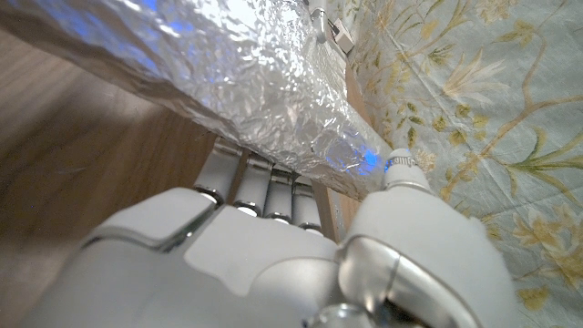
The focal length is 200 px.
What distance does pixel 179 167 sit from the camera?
0.179m

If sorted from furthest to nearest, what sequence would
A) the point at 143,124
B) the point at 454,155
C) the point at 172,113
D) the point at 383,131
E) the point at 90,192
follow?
the point at 383,131
the point at 454,155
the point at 172,113
the point at 143,124
the point at 90,192

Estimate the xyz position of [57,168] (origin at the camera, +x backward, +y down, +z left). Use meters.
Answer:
(-0.127, -0.002, 0.150)

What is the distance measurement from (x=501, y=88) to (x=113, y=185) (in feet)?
1.917

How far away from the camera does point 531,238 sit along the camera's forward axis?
32.0 cm

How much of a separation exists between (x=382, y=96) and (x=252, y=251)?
0.651 meters

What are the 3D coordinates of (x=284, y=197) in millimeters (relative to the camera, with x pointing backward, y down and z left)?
(-110, 13, 6)

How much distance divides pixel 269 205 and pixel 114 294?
0.066 meters

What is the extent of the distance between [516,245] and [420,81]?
37.0 cm

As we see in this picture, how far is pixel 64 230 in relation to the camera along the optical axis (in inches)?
4.61

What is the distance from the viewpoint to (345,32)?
800mm

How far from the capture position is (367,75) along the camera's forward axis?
672 mm

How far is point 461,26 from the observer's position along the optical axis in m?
0.450

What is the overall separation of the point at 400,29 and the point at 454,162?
400 millimetres

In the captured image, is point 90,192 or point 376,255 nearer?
point 376,255

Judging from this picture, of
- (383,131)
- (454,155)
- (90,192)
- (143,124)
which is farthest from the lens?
(383,131)

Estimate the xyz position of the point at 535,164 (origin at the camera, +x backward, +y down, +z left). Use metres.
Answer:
(-0.331, -0.010, -0.390)

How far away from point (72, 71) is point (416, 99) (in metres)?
0.602

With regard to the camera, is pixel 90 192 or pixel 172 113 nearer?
pixel 90 192

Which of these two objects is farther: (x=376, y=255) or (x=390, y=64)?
(x=390, y=64)

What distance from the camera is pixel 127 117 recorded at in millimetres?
170

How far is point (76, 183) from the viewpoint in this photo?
5.11 inches

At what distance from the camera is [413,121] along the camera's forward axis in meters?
0.508
